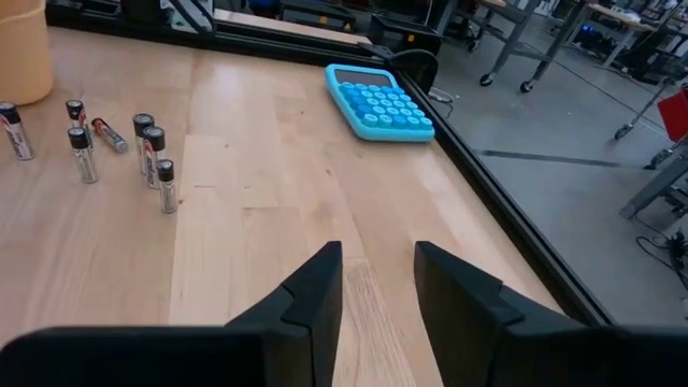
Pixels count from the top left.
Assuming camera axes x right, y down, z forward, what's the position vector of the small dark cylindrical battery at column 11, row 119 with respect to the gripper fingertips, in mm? -240, -70, 128
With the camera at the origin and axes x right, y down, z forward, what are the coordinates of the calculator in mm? 47, -90, 404
